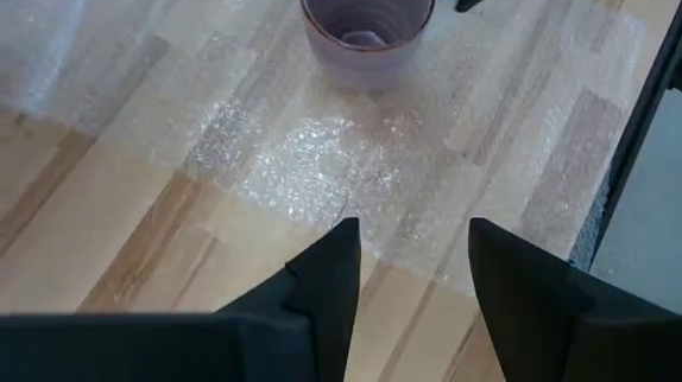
[INFO] lateral and vertical TCP move to the mug at x=365, y=2: 26 millimeters to the left, 78 millimeters up
[INFO] the mug at x=365, y=2 depth from viewpoint: 310 millimeters
